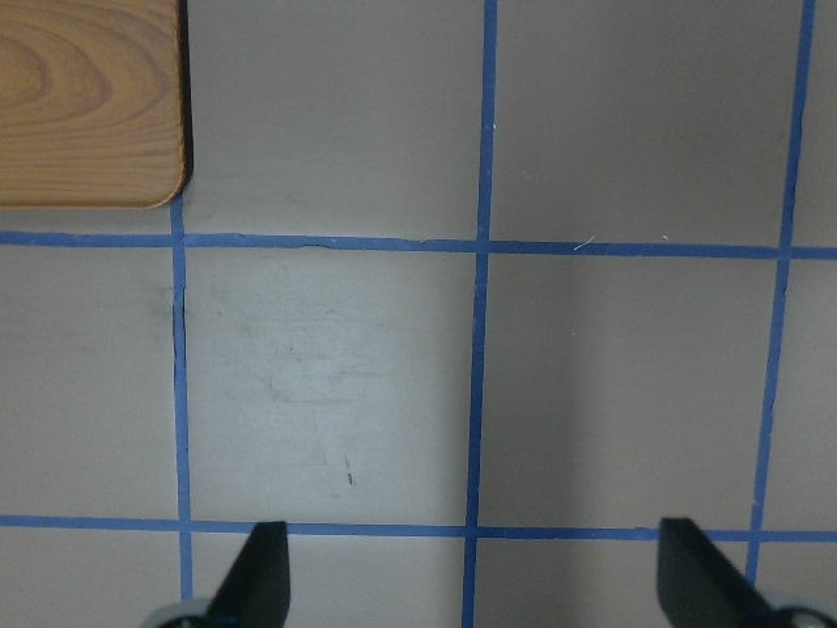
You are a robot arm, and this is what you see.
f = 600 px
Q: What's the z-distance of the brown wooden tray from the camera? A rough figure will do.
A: 46 centimetres
